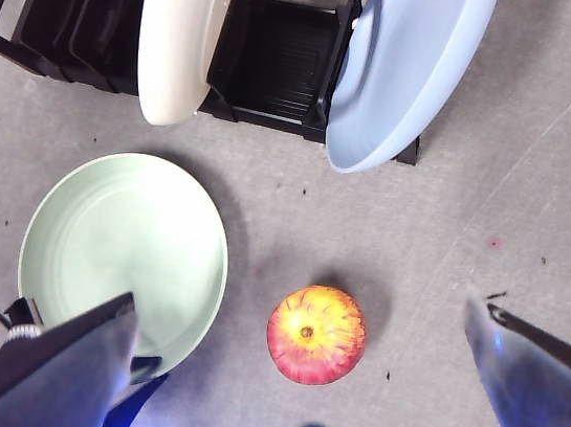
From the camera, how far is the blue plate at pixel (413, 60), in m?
0.318 m.
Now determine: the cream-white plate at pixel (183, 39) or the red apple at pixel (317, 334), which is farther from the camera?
The red apple.
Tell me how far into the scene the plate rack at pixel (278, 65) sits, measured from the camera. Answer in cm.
42.4 cm.
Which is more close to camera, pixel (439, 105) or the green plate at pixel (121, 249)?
Pixel (439, 105).
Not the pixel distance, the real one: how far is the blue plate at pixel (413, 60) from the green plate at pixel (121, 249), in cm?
29.9 cm.
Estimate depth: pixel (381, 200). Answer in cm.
39.2 cm.
